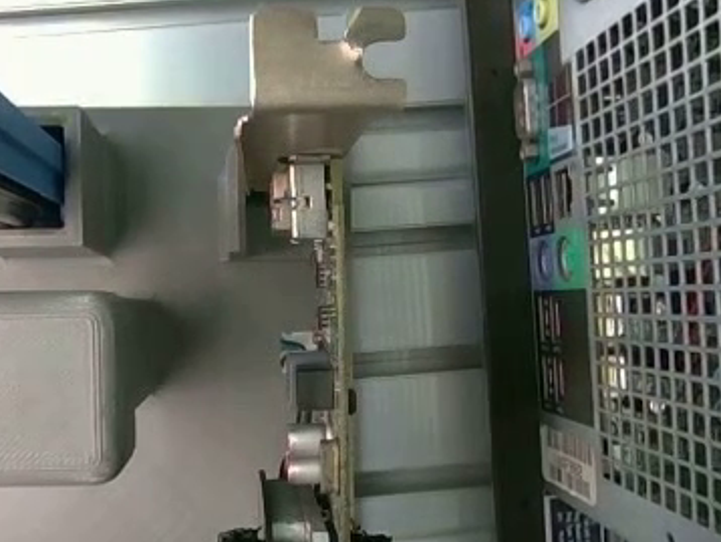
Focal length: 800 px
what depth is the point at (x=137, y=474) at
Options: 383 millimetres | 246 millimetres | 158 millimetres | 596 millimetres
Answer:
246 millimetres
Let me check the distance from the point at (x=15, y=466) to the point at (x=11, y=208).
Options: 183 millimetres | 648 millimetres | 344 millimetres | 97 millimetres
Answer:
97 millimetres
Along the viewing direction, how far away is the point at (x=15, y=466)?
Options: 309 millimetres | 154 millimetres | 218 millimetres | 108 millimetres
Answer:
108 millimetres
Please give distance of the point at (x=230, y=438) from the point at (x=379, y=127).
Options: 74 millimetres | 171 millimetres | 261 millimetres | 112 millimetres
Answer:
112 millimetres
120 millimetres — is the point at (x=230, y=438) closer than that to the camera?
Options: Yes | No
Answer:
No
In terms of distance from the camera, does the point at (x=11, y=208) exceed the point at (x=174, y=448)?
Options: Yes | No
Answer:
No
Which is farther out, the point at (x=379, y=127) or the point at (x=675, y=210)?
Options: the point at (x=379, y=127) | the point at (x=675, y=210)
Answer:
the point at (x=379, y=127)
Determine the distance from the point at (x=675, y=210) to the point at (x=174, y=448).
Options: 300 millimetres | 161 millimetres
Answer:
161 millimetres
